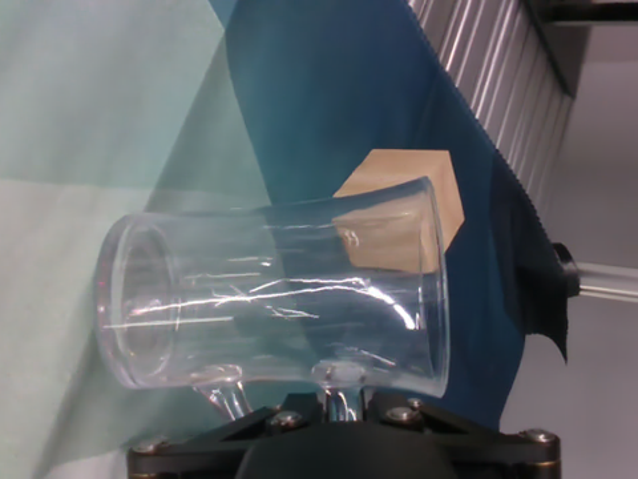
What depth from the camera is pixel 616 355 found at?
836 mm

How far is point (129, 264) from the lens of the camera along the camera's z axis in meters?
0.267

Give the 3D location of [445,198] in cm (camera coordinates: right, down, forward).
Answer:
(8.5, -2.7, 39.9)

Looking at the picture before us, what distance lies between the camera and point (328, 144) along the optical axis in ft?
1.288

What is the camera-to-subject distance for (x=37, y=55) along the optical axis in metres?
0.239

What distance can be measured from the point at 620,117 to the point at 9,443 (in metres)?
0.972

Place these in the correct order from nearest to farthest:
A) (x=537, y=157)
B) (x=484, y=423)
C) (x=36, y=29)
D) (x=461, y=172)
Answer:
(x=36, y=29)
(x=461, y=172)
(x=484, y=423)
(x=537, y=157)

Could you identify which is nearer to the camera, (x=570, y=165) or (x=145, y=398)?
(x=145, y=398)

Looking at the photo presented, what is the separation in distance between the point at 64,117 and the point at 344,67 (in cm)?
20.1

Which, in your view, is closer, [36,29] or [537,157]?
[36,29]

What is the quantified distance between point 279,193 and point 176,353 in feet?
0.430

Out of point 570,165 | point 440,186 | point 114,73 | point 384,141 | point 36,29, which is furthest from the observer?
point 570,165

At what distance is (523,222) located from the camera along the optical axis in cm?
64.3

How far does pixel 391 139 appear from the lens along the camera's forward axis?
1.490ft

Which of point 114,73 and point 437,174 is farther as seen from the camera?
point 437,174

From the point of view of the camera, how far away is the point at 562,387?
85.4 cm

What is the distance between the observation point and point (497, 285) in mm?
653

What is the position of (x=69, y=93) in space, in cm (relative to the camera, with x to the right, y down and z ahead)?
(-10.1, -5.9, 25.1)

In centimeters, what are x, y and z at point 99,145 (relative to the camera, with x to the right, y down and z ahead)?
(-9.3, -4.0, 26.3)

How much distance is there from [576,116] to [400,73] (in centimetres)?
65.7

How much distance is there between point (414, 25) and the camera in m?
0.463

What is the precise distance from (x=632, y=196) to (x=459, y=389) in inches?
19.17

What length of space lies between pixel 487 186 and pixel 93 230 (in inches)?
17.12
